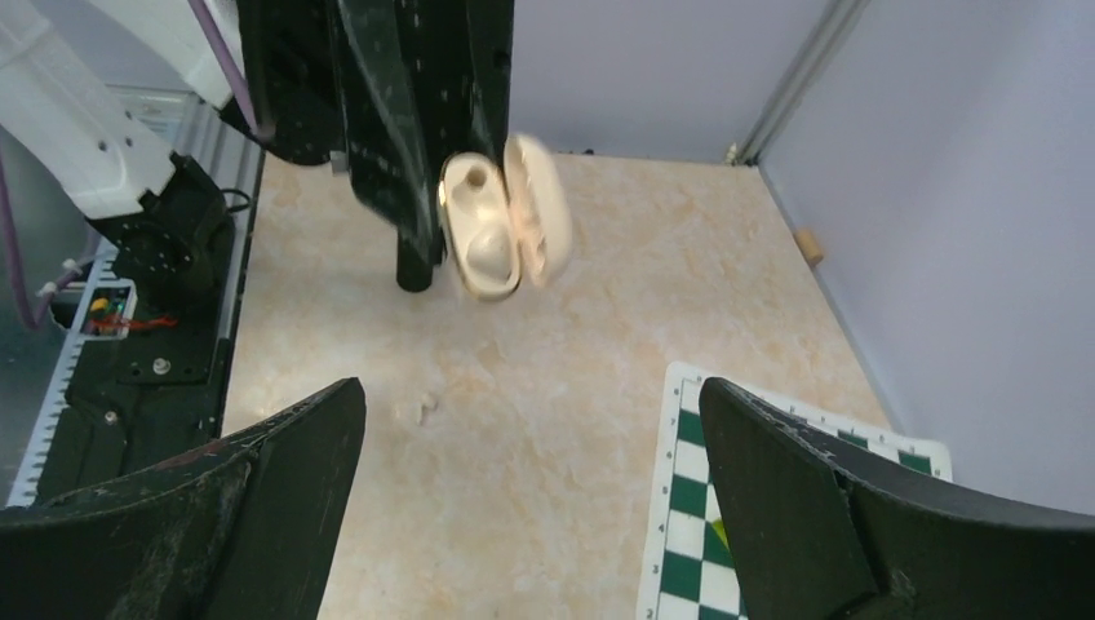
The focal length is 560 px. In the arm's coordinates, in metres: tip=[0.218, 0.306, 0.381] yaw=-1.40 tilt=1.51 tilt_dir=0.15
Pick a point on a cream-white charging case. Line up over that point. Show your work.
Cream-white charging case: at (504, 207)
Spot straight below the gripper: (422, 610)
Error right in the image ≈ -0.010 m (as if seen from straight overhead; perspective puts the point's pixel right of the landing spot)
Error up in the image ≈ 0.074 m
Image right, in the arm's axes = (cos(yaw), sin(yaw)) = (cos(-1.40), sin(-1.40)) = (0.170, -0.985)
Image up, in the arm's axes = (-sin(yaw), cos(yaw)) = (0.985, 0.170)
Move = error right · image right + error up · image up = -0.010 · (0.170, -0.985) + 0.074 · (0.985, 0.170) = (0.071, 0.022) m
Goal = tip + move = (0.218, 0.306) + (0.071, 0.022) = (0.289, 0.328) m
Distance to move = √(0.071² + 0.022²) = 0.074 m
Lined up already (within 0.02 m)? 0.074 ≥ 0.02, so no
